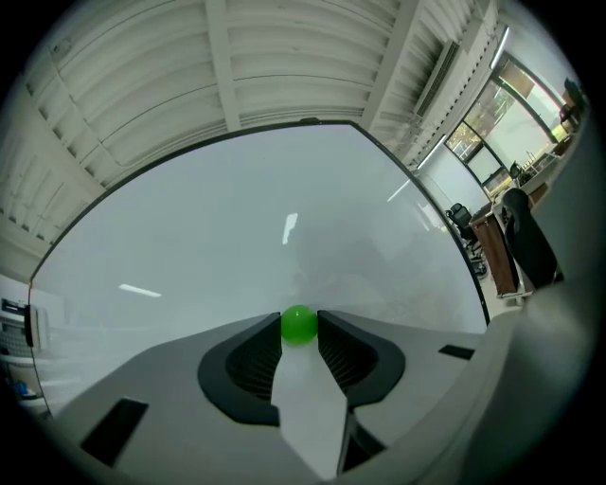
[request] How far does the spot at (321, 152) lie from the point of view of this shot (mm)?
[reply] 212 millimetres.
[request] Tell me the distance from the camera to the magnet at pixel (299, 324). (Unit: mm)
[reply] 98 millimetres.
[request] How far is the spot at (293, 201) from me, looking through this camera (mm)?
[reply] 162 millimetres.
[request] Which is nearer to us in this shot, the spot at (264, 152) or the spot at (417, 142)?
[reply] The spot at (264, 152).
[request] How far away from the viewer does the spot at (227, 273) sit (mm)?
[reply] 121 millimetres.
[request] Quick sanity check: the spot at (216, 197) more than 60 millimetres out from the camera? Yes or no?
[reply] Yes.
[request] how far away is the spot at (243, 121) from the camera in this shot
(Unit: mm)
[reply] 1088 millimetres.
